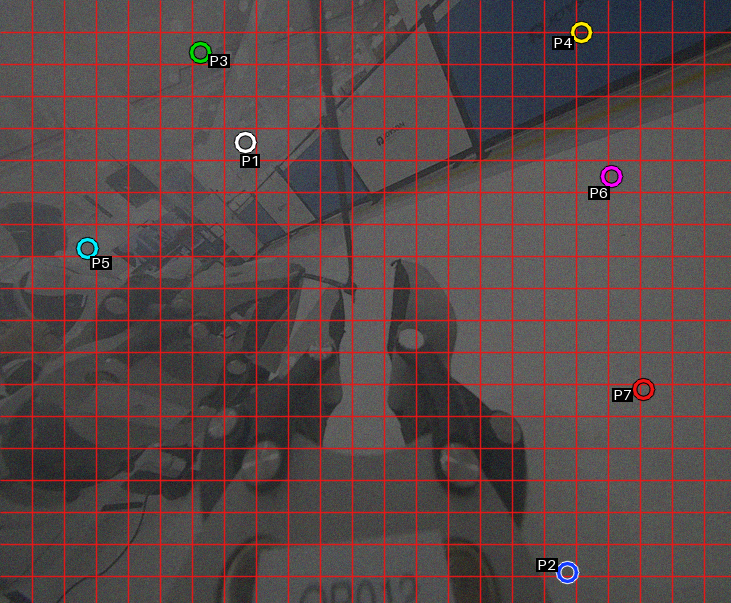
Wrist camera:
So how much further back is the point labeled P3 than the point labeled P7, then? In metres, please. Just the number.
3.99
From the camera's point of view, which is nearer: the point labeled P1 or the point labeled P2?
point labeled P2
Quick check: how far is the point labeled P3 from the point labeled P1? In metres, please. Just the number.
1.38
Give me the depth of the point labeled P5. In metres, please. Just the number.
4.31
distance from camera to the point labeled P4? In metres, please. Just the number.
1.47
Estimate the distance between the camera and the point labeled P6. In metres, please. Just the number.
0.28
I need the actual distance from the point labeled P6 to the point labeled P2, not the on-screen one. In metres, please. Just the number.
0.35
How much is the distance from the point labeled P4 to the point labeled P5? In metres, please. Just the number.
6.73
